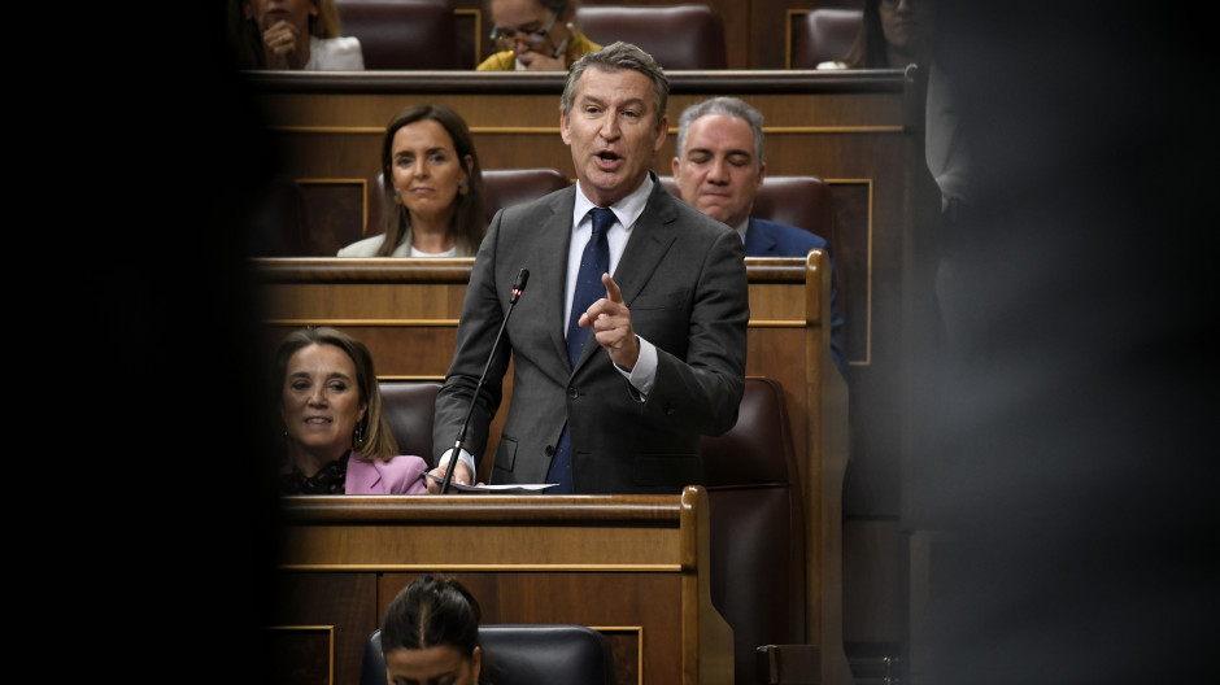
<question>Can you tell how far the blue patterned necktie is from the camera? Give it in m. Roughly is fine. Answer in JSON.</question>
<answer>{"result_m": 4.5}</answer>
